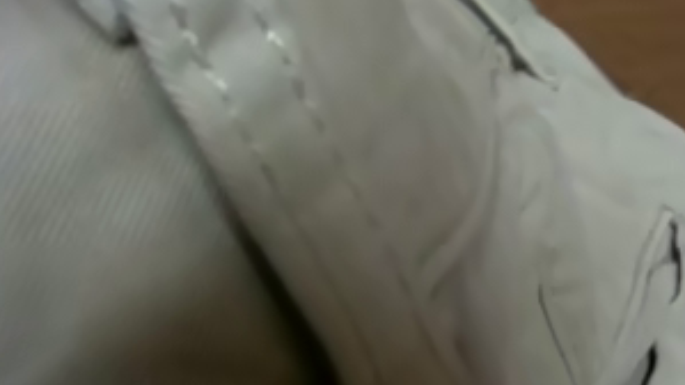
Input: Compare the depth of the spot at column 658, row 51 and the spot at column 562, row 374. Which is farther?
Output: the spot at column 658, row 51
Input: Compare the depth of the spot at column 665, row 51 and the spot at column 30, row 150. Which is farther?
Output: the spot at column 665, row 51
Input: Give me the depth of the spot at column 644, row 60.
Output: 28.9 cm
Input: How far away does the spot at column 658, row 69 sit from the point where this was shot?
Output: 28.7 cm
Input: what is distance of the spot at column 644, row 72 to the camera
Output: 28.7 cm
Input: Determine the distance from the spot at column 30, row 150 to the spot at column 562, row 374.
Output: 16.7 cm
